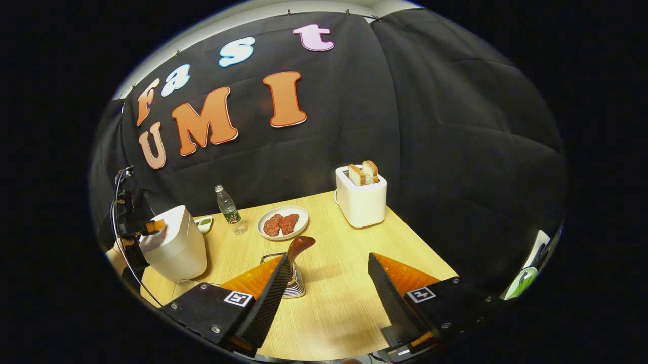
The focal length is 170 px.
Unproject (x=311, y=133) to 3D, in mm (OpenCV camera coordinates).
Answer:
(-62, -262, 676)

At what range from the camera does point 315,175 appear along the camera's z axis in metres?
0.76

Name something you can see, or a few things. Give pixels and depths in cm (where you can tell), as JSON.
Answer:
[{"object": "wire chopstick holder", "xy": [292, 285]}, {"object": "pale wooden table", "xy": [334, 304], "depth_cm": 24.5}]

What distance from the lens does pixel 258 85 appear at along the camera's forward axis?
53.0cm

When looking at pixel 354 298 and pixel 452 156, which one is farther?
pixel 452 156

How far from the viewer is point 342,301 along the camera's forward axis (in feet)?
0.82

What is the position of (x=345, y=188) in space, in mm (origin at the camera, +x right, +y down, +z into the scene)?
(58, 10, 462)

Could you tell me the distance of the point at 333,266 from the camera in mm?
349

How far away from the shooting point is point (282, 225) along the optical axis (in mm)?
544

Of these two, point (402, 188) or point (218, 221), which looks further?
point (402, 188)

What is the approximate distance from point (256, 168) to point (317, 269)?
554mm

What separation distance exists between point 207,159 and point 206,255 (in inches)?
19.12

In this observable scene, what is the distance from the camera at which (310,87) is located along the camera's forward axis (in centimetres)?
58.6

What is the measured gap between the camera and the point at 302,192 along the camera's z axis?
0.79 metres

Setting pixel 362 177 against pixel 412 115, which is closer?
pixel 362 177

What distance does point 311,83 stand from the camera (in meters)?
0.58

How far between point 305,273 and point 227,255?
285 mm

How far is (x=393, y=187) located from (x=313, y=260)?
2.244 feet
